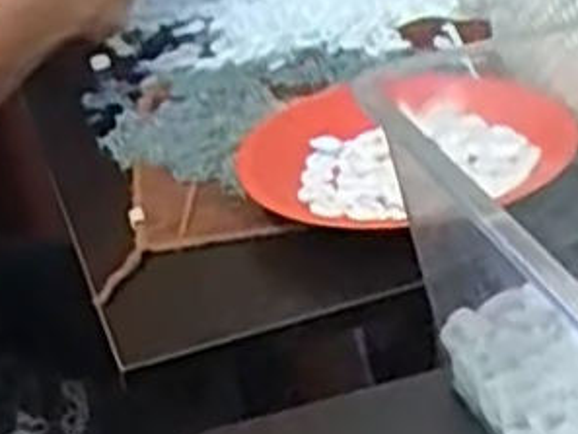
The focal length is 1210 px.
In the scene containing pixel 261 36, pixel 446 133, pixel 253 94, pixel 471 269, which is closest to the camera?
pixel 471 269

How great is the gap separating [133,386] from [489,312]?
423 millimetres

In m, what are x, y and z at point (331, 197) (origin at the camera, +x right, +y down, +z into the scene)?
(0.026, -0.011, 0.717)

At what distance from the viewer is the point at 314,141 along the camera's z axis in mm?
766

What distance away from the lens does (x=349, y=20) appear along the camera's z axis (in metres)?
0.992

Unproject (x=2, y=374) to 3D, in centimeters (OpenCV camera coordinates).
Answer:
(-22.8, 12.6, 96.7)

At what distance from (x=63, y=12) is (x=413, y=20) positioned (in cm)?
28.7

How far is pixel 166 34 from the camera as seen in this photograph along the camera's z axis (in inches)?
43.18

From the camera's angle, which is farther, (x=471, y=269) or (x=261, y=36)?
(x=261, y=36)

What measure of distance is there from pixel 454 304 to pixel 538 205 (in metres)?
0.140

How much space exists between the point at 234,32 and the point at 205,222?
401 millimetres

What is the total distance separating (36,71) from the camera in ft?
2.904

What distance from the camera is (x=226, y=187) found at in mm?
751

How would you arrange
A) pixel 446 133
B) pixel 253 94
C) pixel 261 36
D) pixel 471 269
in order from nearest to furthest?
pixel 471 269 < pixel 446 133 < pixel 253 94 < pixel 261 36

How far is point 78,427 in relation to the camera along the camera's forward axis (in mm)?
942

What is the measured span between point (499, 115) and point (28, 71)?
1.092 ft

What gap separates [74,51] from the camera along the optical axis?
3.102 feet

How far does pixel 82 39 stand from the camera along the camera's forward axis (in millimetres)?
953

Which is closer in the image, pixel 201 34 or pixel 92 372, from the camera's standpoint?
pixel 92 372

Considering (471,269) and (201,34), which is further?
(201,34)

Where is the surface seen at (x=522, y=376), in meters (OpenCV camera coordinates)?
(0.096, 0.066, 0.491)

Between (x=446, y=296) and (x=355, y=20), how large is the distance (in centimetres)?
48.1

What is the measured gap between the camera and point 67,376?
0.971 m
